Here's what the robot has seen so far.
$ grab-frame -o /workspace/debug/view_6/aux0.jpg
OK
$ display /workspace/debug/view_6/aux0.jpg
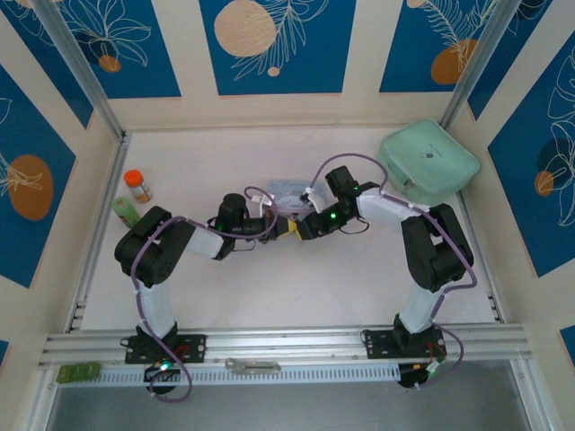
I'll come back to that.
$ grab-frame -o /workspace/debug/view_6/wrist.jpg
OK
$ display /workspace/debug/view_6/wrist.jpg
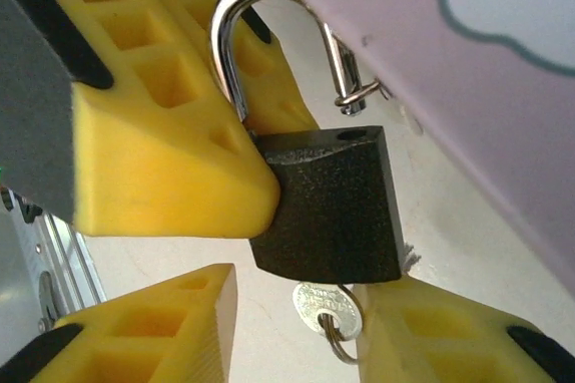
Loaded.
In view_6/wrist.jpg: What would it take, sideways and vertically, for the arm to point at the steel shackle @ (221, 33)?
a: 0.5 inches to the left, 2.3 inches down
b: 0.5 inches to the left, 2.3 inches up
b: 0.5 inches to the left, 2.3 inches up
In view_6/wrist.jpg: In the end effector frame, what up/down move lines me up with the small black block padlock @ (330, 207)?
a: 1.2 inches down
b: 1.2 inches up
b: 1.2 inches up
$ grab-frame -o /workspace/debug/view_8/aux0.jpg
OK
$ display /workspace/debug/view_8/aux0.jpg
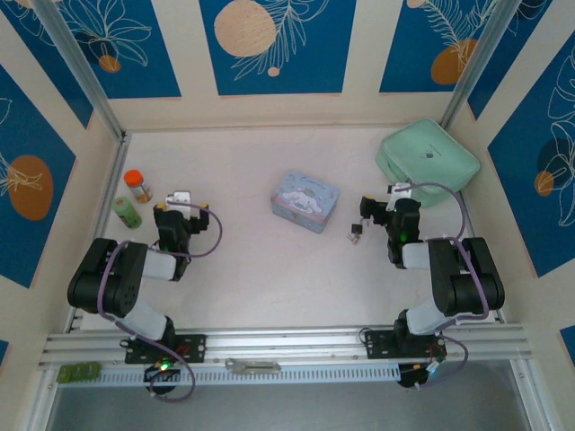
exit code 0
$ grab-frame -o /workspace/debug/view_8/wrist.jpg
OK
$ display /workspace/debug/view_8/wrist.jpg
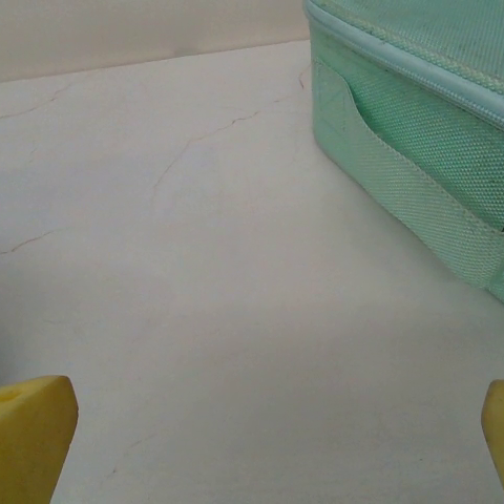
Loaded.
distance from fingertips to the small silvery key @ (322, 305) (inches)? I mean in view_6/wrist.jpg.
0.4 inches
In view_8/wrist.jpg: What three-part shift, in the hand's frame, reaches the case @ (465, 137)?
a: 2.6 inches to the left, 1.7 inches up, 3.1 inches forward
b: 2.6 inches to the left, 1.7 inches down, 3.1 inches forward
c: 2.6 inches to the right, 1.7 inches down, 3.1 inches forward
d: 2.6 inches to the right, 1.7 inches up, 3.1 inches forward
d: 2.6 inches to the right, 1.7 inches up, 3.1 inches forward
